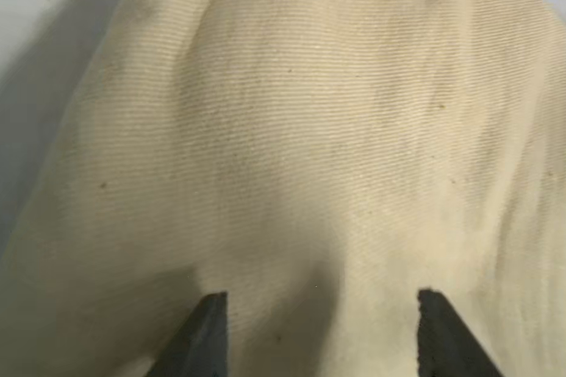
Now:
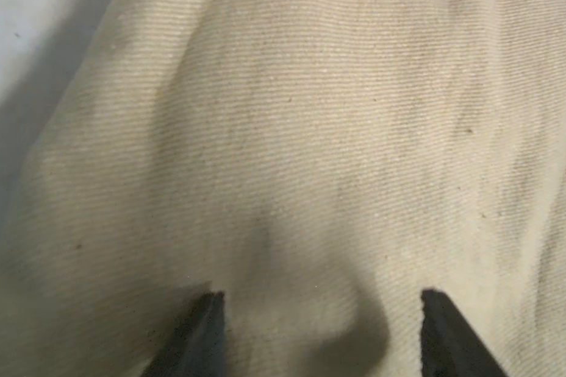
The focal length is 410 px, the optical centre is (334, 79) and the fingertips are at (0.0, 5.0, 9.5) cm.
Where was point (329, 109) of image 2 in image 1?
[321, 81]
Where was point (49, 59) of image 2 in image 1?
[74, 20]
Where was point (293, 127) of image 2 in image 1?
[293, 94]
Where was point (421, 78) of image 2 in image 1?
[399, 59]
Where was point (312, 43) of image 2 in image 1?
[308, 22]
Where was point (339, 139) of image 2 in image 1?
[331, 108]
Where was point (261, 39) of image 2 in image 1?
[265, 17]
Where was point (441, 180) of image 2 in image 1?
[417, 149]
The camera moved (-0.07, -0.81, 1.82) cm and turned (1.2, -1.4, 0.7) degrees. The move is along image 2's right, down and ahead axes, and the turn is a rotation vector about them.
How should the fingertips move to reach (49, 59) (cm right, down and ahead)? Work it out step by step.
In image 1: (74, 20)
Lens distortion: small
Without the rotation = (74, 20) rotated by (-1.2, 1.4, -0.7) degrees = (88, 33)
Parallax in x = 88 - 49 = 39 px
Pixels from centre = 88 - 334 = -246 px
Depth = (focal length × move right - pixels from centre × move ahead) / parallax = (410 × (-0.07) - (-246) × 1.82) / 39 = (-28.7 - (-447.72)) / 39 = 419.02 / 39 = 10.7 cm
Right of the camera = (x - centre x) × depth / focal length = (49 - 334) × 10.7 / 410 = -7.4 cm
Down from the camera = (y - centre y) × depth / focal length = (59 - 79) × 10.7 / 410 = -0.5 cm
From the fingertips = (right, down, depth) - fingertips = (-7.4, -0.5, 10.7) - (0.0, 5.0, 9.5) = (-7.4, -5.5, 1.2) cm
Between the fingers? no
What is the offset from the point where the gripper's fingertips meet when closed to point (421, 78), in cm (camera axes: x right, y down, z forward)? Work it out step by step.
In image 1: (399, 59)
Lens distortion: small
Without the rotation = (399, 59) rotated by (-1.2, 1.4, -0.7) degrees = (409, 67)
Parallax in x = 409 - 421 = -12 px
Pixels from centre = 409 - 334 = 75 px
Depth = (focal length × move right - pixels from centre × move ahead) / parallax = (410 × (-0.07) - 75 × 1.82) / (-12) = (-28.7 - 136.5) / (-12) = -165.2 / (-12) = 13.8 cm
Right of the camera = (x - centre x) × depth / focal length = (421 - 334) × 13.8 / 410 = 2.9 cm
Down from the camera = (y - centre y) × depth / focal length = (78 - 79) × 13.8 / 410 = 0.0 cm
From the fingertips = (right, down, depth) - fingertips = (2.9, 0.0, 13.8) - (0.0, 5.0, 9.5) = (2.9, -5.0, 4.3) cm
Between the fingers? no
